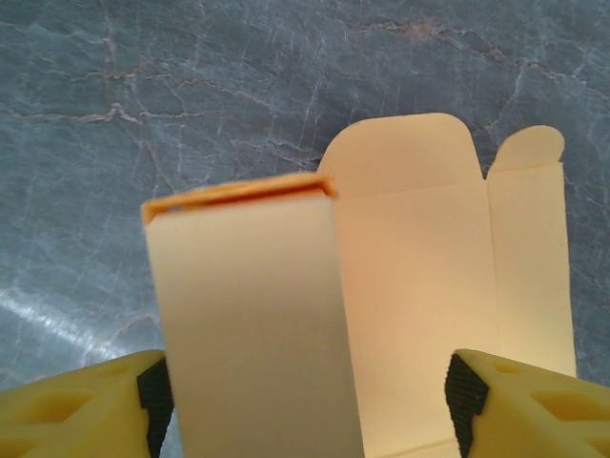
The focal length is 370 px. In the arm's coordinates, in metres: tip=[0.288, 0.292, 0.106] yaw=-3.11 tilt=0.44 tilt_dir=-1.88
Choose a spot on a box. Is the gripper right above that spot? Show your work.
Box: at (253, 324)
Spot straight below the gripper: (310, 366)
Gap right in the image ~ -0.015 m
Gap up in the image ~ 0.015 m
Image right, in the arm's axes = (cos(yaw), sin(yaw)) = (cos(-3.11), sin(-3.11)) = (-1.000, -0.032)
Image up, in the arm's axes = (-sin(yaw), cos(yaw)) = (0.032, -1.000)
Move = gap right * image right + gap up * image up = -0.015 * (-1.000, -0.032) + 0.015 * (0.032, -1.000) = (0.015, -0.015) m
Goal = tip + move = (0.288, 0.292) + (0.015, -0.015) = (0.303, 0.277) m
Length of the move = sqrt(0.015**2 + (-0.015)**2) = 0.021 m
Lined up (within 0.02 m)? 0.021 >= 0.02, so no
